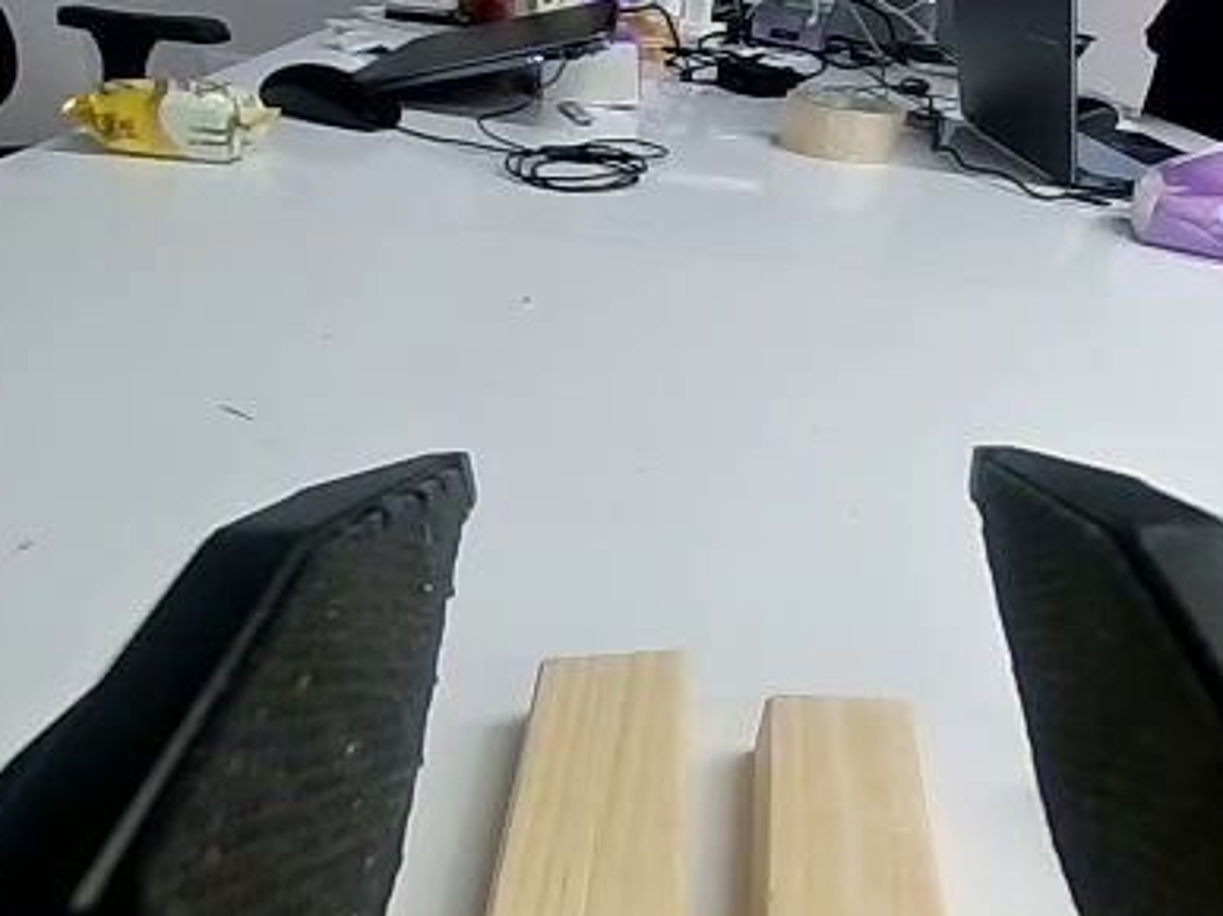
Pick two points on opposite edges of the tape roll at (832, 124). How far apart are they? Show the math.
Real span ≈ 10.4 cm
Opposite edges: (782, 122), (898, 131)
Span in the image = √((898 − 782)² + (131 − 122)²) = 116 px
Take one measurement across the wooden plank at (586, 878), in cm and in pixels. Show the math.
Real span ≈ 3.4 cm
Opposite edges: (496, 878), (683, 880)
Span in the image = √((683 − 496)² + (880 − 878)²) = 187 px
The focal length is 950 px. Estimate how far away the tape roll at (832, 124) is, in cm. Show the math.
Distance from the camera = focal length × real span / span in the image = 950 × 10.4 / 116 = 85.2 cm
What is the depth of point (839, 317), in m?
0.500
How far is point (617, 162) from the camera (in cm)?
71.8
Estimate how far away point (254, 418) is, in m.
0.330
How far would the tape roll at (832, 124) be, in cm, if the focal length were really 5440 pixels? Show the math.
Distance from the camera = focal length × real span / span in the image = 5440 × 10.4 / 116 = 487.7 cm
